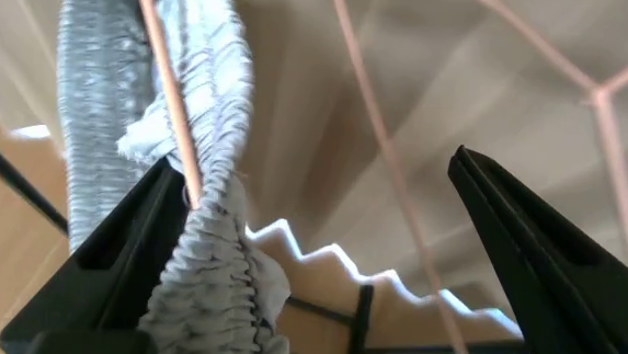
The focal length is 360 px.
Relative to the camera, the point at (29,239) sits at a depth of 86.0 centimeters.
Relative to the camera, the point at (551,96) sits at a depth of 36.4 centimeters.
Relative to the camera, the point at (343,300) sits at a depth of 103.1 centimeters.
Relative to the camera, the point at (9,86) sits at a depth of 61.1 centimeters.
Relative to the camera, the point at (19,116) sits at a depth of 69.9 centimeters.
Relative to the camera, the point at (450,129) sits at a depth of 44.6 centimeters.
A straight line from the point at (29,239) to the point at (9,86) would be 44.0 centimeters long.
The depth of the point at (299,349) is 96.4 centimeters.
